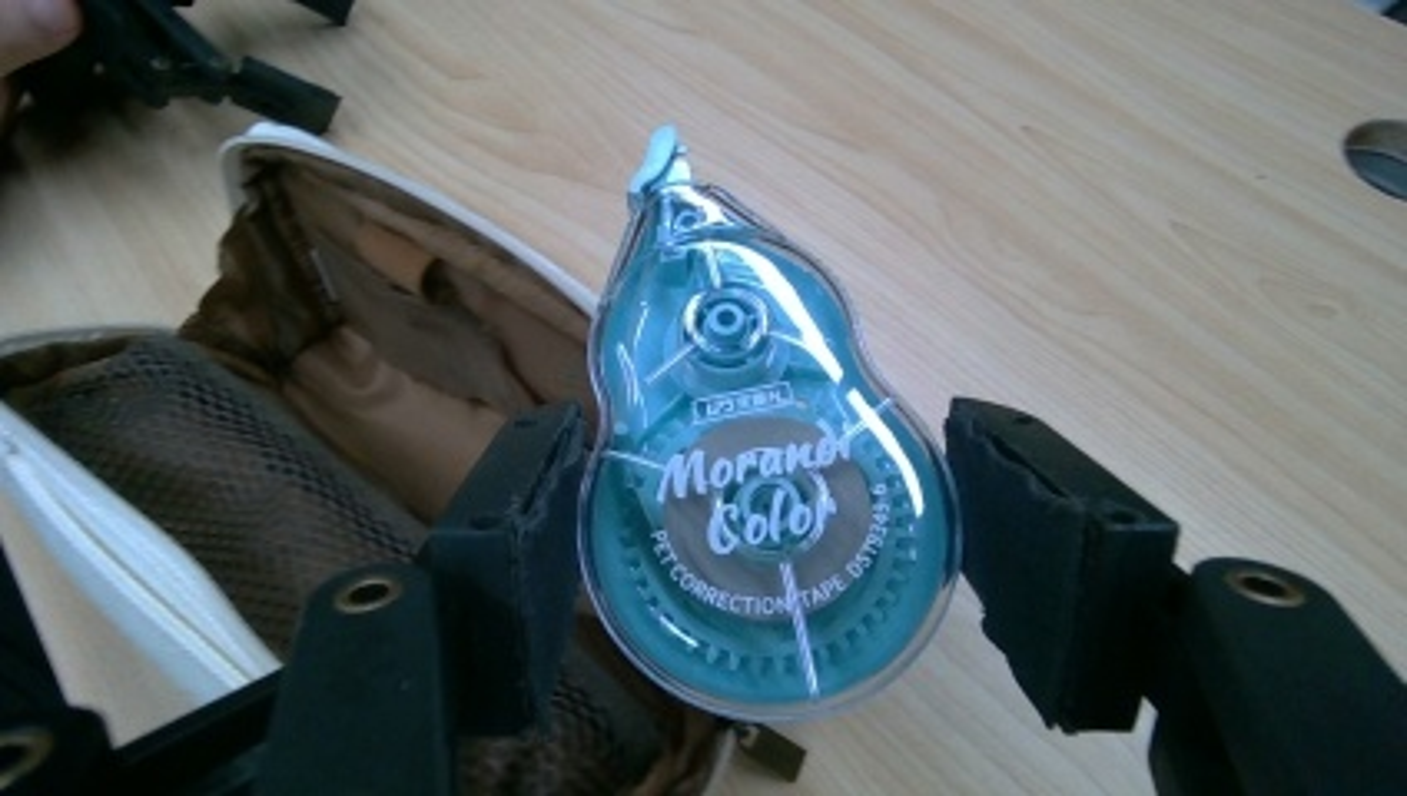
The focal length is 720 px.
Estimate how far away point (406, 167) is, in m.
0.332
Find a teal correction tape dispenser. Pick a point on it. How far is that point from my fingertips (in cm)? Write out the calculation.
Where the fingertips would meet: pixel (759, 439), depth ≈ 11.2 cm
Teal correction tape dispenser: pixel (768, 509), depth ≈ 7.9 cm
Ahead = object depth - fingertip depth = 7.9 - 11.2 = -3.3 cm
Right of the fingertips ≈ -0.2 cm
Down from the fingertips ≈ 0.6 cm
Straight-line distance = √(ahead² + right² + down²) = √((-3.3)² + (-0.2)² + 0.6²) = 3.4 cm
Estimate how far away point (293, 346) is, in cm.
26.5
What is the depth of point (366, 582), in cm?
6.7
